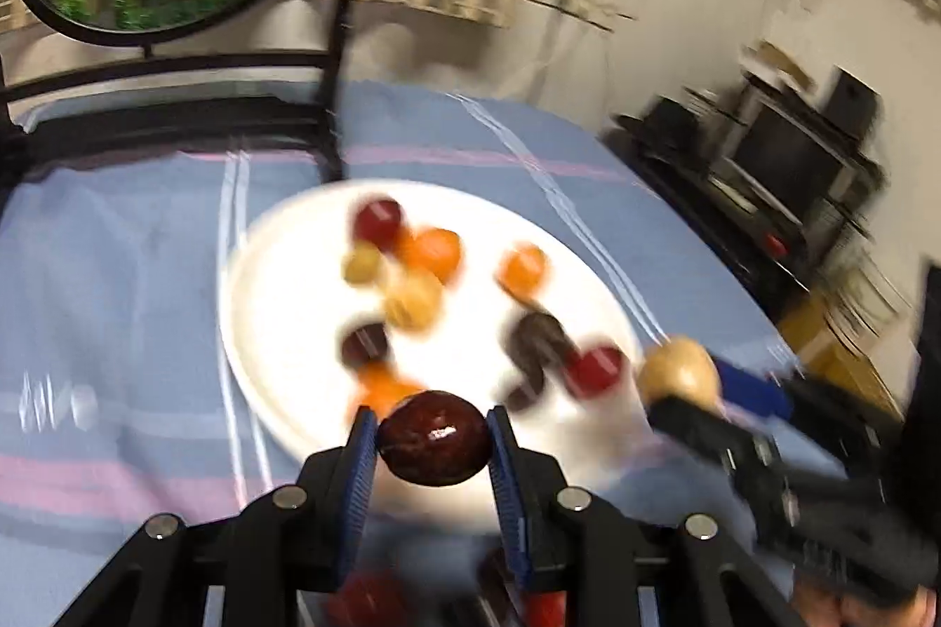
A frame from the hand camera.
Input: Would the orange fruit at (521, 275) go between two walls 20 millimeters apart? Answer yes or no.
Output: No.
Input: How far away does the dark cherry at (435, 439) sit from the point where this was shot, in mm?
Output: 106 millimeters.
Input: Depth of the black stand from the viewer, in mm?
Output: 348 millimeters.
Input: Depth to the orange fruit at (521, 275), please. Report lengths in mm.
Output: 292 millimeters.
